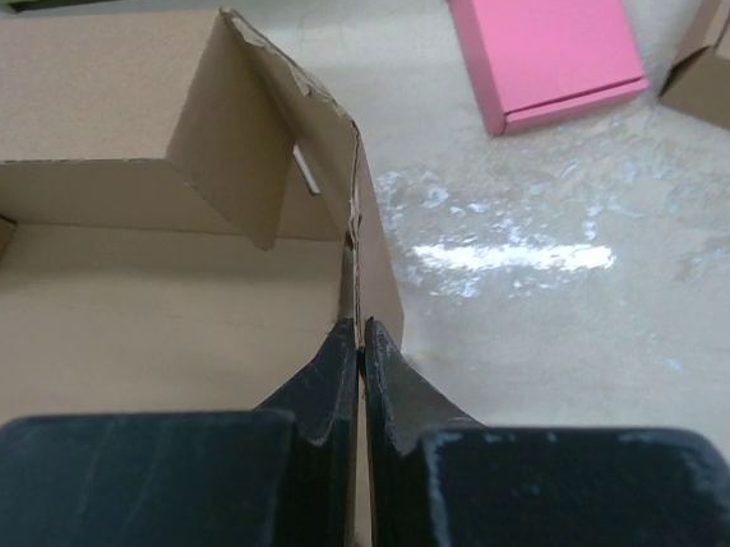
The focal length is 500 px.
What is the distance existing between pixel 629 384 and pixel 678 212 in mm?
106

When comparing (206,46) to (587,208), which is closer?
(206,46)

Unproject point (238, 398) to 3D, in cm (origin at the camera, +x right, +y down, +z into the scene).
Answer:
(-7.7, 7.6, 30.4)

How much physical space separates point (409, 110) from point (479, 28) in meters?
0.063

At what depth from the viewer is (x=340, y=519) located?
6.1 cm

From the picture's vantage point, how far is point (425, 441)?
35 millimetres

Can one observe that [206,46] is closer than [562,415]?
Yes

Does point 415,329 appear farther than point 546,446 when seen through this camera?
Yes

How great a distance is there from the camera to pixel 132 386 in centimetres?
31.3

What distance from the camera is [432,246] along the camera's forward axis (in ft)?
1.036

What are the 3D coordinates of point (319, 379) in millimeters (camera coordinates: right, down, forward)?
(-9, 20, 96)

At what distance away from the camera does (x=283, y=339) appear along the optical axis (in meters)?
0.307

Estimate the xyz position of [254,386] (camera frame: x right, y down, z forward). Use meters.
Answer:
(-0.067, 0.069, 0.304)

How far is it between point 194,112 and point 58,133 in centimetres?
3.9

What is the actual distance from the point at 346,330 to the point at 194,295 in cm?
21.2

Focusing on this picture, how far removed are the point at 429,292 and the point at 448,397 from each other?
0.065 m

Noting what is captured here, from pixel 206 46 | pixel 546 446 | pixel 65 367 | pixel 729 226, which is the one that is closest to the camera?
pixel 546 446

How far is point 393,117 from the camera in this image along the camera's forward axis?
0.328 m

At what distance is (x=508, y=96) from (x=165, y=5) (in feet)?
0.853

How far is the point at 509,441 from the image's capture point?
3.3cm

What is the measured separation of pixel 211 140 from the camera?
0.499 feet

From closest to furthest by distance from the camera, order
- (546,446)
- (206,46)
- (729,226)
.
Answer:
(546,446)
(206,46)
(729,226)

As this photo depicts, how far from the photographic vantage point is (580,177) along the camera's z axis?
0.999 feet
